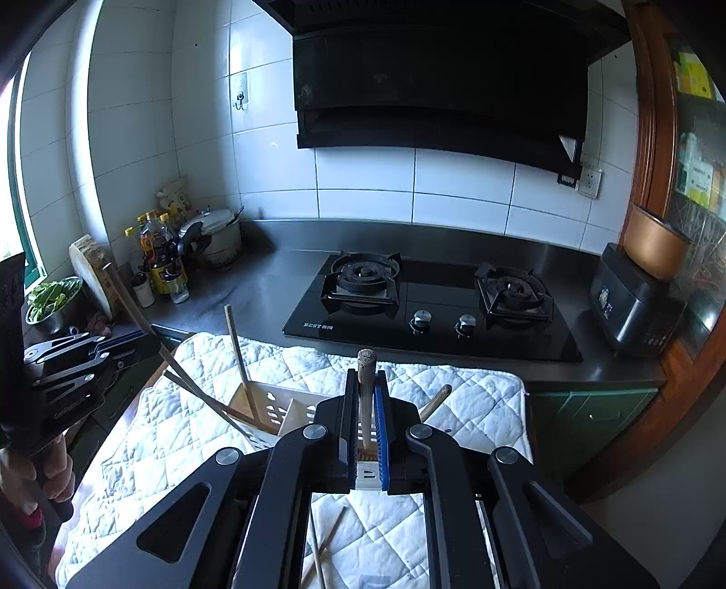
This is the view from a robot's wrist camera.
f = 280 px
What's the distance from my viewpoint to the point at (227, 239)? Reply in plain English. In camera coordinates, the point at (227, 239) has a depth of 88.5 cm.
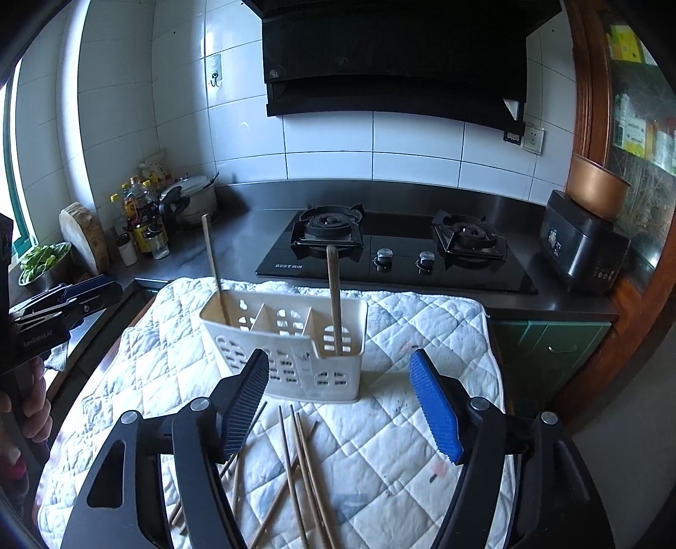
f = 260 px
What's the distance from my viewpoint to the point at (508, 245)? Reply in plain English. In camera coordinates, the point at (508, 245) has a depth of 73.2 cm.
